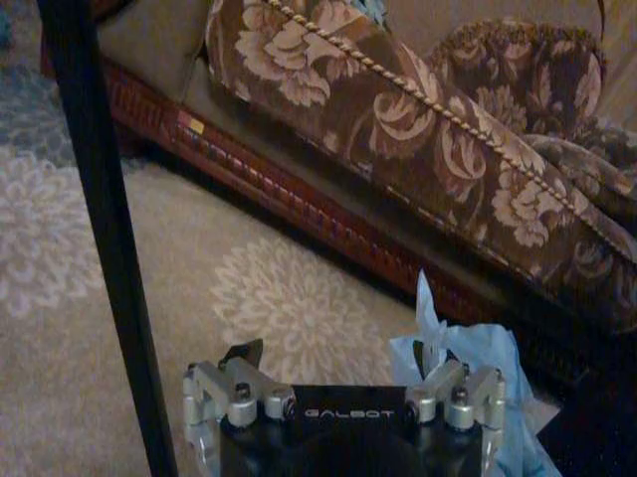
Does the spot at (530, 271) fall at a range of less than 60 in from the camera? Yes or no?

yes

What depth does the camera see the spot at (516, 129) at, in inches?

52.1

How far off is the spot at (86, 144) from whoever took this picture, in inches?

7.2

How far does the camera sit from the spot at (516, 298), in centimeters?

94.4

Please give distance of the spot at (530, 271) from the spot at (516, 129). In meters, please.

0.705

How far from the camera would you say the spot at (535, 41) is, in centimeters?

129.9

